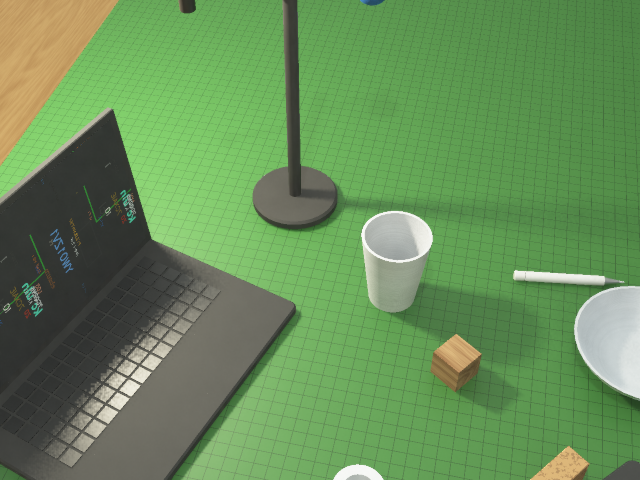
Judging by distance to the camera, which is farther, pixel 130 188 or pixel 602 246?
pixel 602 246

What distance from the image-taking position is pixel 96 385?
932mm

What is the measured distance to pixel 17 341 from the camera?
92.4cm

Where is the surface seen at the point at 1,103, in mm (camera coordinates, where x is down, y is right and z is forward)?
(-353, -823, 2261)

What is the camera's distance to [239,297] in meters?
1.02

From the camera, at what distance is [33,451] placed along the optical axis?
2.884 ft

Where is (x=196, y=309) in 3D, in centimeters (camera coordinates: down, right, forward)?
(8.0, -14.2, 100.5)

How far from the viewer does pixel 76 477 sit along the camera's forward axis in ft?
2.82

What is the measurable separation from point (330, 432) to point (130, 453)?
0.20m

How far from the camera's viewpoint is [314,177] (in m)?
1.16

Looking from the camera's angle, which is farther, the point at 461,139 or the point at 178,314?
the point at 461,139

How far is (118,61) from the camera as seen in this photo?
4.464 ft

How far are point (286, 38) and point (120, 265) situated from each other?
333 millimetres

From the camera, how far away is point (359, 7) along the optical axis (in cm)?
146.8

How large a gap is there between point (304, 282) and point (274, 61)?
17.96 inches

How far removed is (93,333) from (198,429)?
178mm
